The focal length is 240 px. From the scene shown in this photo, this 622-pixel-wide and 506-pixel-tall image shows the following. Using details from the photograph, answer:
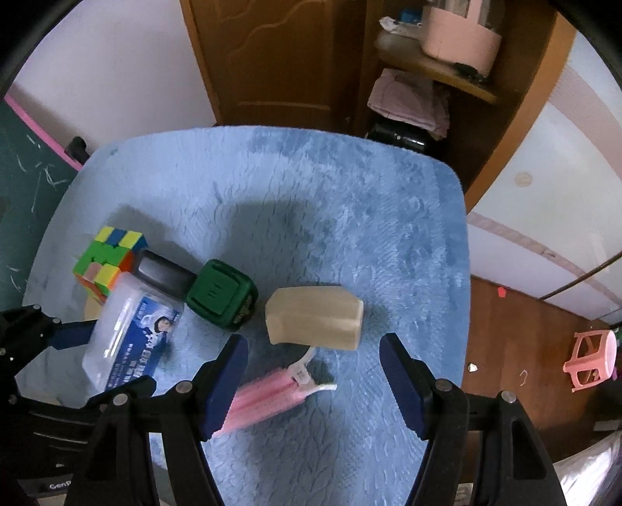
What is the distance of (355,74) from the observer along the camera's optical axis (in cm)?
76.3

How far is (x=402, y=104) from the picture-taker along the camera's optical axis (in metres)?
0.58

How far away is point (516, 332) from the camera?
783 millimetres

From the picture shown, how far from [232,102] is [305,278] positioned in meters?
1.38

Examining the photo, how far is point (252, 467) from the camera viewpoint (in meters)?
0.13

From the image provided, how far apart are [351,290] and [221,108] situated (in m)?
1.46

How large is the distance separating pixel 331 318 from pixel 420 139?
0.76m

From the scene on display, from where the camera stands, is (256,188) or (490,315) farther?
(490,315)

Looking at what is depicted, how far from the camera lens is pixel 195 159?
0.789ft

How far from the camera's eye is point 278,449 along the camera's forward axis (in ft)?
0.45

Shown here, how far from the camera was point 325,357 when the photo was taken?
16.2cm

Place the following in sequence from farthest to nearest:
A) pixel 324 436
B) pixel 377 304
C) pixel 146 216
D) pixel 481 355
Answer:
pixel 481 355 > pixel 146 216 > pixel 377 304 > pixel 324 436

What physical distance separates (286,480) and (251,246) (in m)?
0.19

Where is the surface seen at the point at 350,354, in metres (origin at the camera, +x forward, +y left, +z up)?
(0.163, -0.025, -0.056)

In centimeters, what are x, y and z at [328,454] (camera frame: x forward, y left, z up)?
(13.6, -1.0, -12.8)

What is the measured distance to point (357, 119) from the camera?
980 mm

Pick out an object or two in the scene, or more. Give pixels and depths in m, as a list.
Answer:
- wedge (315, 319): 0.136 m
- razors (272, 397): 0.136 m

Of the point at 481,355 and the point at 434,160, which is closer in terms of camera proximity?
the point at 434,160
